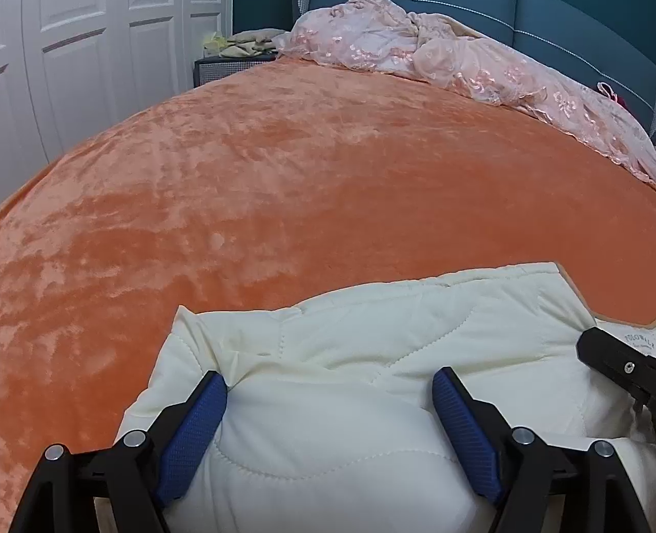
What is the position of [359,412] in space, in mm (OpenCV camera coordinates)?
(10, 48, 95)

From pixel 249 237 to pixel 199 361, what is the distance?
0.091m

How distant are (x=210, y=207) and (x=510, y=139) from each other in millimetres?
496

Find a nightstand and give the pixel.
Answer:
(225, 66)

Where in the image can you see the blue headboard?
(578, 34)

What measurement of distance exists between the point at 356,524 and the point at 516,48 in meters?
1.520

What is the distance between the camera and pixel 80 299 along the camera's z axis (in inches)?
5.39

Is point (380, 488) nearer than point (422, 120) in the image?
Yes

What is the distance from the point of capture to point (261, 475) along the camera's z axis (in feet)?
0.257

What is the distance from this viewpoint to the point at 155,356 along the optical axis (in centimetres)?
12.2

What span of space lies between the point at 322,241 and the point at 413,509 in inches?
5.95

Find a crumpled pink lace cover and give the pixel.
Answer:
(456, 63)

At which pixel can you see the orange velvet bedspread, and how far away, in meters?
(277, 202), 0.218 meters

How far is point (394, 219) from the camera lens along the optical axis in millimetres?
215

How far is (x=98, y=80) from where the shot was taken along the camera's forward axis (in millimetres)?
706

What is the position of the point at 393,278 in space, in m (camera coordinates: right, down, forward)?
(0.036, 0.006, 0.173)

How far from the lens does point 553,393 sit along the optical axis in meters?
0.103

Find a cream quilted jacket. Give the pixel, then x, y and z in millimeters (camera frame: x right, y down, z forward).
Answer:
(379,345), at (20, 31, 120)

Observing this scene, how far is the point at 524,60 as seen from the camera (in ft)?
2.389

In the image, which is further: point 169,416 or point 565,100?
point 565,100

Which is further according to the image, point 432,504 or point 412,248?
point 412,248

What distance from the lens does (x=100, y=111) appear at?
30.53 inches
